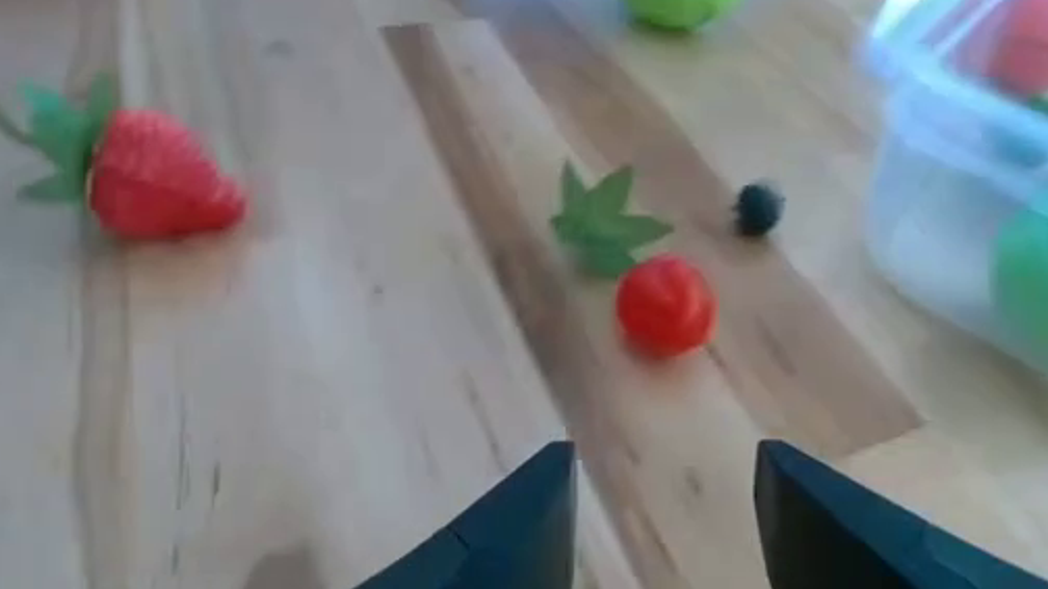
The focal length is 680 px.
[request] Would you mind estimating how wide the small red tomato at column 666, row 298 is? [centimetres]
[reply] 2.4 centimetres
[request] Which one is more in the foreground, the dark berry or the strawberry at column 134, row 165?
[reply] the strawberry
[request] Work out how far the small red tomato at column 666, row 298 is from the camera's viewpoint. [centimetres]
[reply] 16.7 centimetres
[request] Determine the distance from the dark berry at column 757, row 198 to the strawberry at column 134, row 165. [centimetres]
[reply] 16.6 centimetres
